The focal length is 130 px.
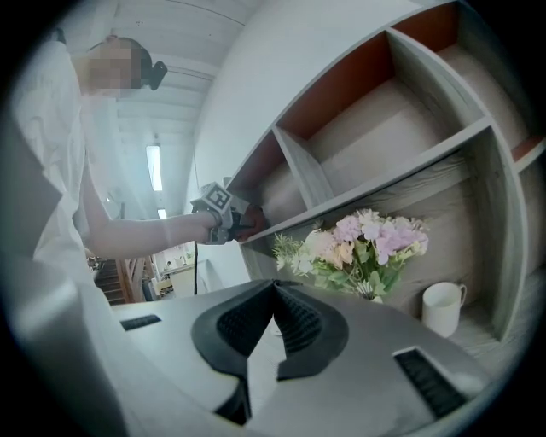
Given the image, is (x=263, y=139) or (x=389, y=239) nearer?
(x=389, y=239)

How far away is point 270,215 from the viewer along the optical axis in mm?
495

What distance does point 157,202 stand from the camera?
2718 millimetres

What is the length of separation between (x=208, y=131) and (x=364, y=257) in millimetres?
1422

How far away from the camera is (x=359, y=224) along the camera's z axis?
17.6 cm

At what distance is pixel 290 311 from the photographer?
0.262 feet

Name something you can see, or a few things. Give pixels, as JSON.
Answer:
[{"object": "white cup", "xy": [443, 306]}]

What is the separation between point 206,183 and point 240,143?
693mm

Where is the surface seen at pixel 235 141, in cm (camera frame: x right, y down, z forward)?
(-21.1, -41.8, 64.9)

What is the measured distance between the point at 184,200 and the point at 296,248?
3045 mm

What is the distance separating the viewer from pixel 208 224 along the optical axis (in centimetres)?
29.6

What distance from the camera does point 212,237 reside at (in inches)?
12.18

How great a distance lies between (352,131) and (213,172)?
3.207 ft

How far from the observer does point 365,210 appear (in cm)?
20.8

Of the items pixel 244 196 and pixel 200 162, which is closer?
pixel 244 196

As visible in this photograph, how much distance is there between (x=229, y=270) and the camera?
0.990 m

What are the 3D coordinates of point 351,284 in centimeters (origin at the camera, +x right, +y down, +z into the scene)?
(15.5, 13.6, 21.4)

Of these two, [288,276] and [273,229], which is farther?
[288,276]
